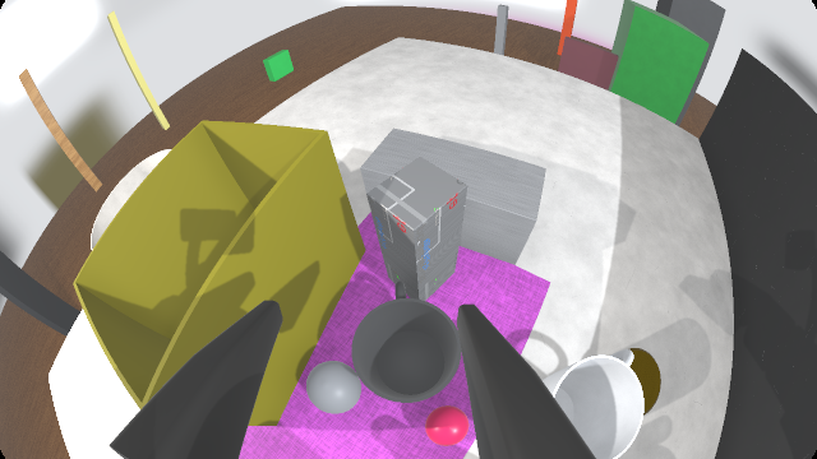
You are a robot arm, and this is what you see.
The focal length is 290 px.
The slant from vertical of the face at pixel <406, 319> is 7°.
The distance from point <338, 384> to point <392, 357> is 76 millimeters.
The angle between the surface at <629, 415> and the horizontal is 89°.
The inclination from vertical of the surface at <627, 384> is 1°.
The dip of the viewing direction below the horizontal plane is 54°.
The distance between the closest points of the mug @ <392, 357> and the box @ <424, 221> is 5 millimeters.
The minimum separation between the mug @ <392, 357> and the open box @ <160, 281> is 63 millimeters.
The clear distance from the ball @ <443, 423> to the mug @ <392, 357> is 15 millimeters.
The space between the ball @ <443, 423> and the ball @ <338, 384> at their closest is 70 millimeters.
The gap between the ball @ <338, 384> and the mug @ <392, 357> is 11 millimeters.
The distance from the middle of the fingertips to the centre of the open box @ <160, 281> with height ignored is 214 millimeters.
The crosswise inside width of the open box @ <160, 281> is 199 millimeters.
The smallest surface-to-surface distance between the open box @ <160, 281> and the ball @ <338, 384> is 23 millimeters.
